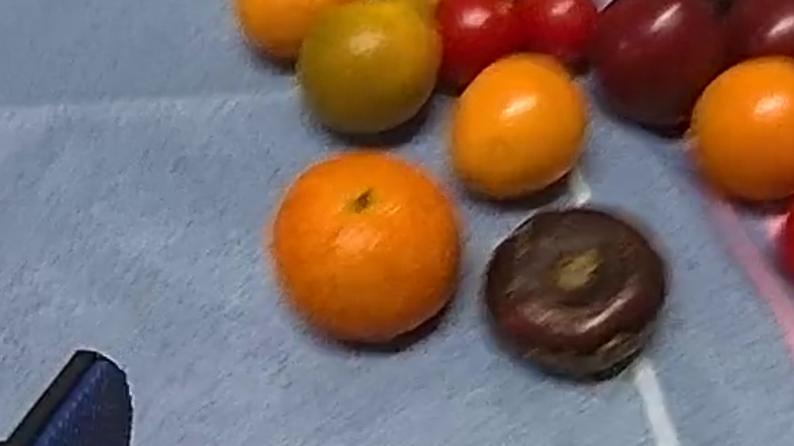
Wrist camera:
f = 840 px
What would you say the width of the orange located at (365, 237) is?
A. 1.7 inches B. 1.0 inches C. 0.6 inches D. 0.4 inches
Answer: A. 1.7 inches
For this image, determine the depth of the orange located at (365, 237).
A. 4.7 inches B. 6.9 inches
Answer: B. 6.9 inches
